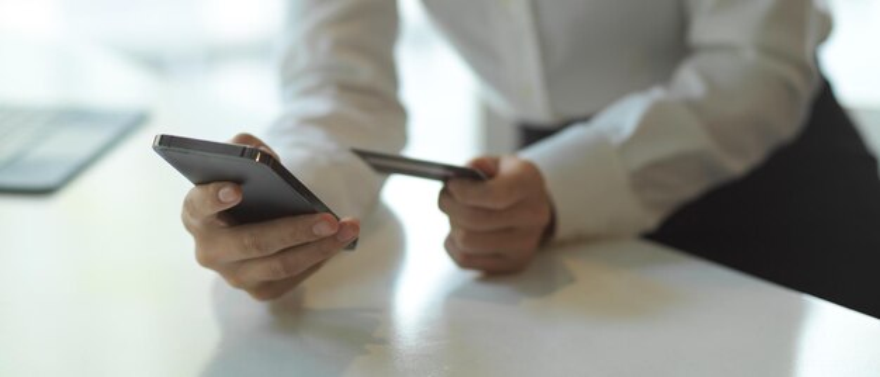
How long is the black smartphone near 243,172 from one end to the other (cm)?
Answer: 12.5cm
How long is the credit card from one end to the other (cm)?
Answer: 8.5cm
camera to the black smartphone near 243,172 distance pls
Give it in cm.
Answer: 90.5cm
